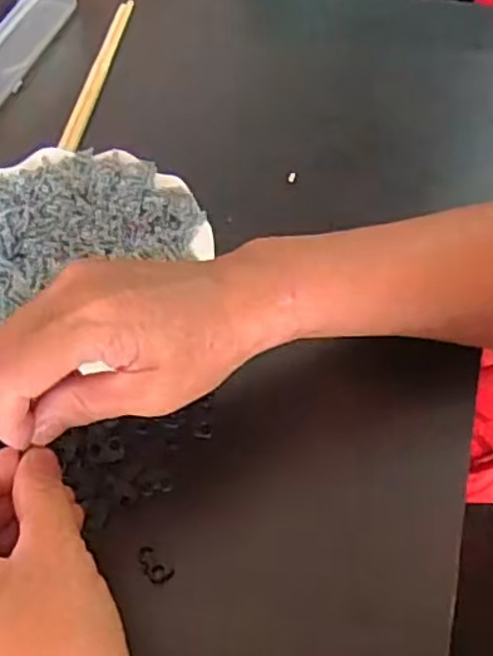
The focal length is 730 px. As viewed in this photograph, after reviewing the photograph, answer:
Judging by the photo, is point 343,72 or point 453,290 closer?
point 453,290

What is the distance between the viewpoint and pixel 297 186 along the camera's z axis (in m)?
0.486

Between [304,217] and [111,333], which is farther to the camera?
[304,217]

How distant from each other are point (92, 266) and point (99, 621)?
0.434 feet

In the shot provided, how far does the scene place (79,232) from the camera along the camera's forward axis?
426mm

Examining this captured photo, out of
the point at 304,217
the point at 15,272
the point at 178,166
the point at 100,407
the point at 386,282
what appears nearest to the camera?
the point at 100,407

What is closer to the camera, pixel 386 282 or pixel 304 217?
pixel 386 282

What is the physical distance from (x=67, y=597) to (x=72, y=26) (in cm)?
49.4

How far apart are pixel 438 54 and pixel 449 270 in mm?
271

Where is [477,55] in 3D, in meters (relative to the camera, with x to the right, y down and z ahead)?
(0.175, -0.206, 0.539)

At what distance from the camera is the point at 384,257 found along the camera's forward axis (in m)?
0.354

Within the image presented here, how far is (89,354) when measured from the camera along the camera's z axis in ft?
0.925

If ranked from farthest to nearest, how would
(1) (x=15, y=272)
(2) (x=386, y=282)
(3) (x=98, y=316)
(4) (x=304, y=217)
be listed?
(4) (x=304, y=217)
(1) (x=15, y=272)
(2) (x=386, y=282)
(3) (x=98, y=316)

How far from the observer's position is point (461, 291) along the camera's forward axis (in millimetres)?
346

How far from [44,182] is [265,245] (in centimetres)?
17.2

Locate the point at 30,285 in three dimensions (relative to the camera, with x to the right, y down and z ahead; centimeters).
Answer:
(-12.4, -2.5, 41.8)

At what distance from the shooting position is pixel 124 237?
0.425 meters

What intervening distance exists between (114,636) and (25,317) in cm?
12.1

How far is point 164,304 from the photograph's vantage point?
29.5cm

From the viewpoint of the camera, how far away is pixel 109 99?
571mm

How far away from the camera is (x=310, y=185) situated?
0.487 meters

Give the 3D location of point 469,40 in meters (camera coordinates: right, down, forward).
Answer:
(0.174, -0.224, 0.553)
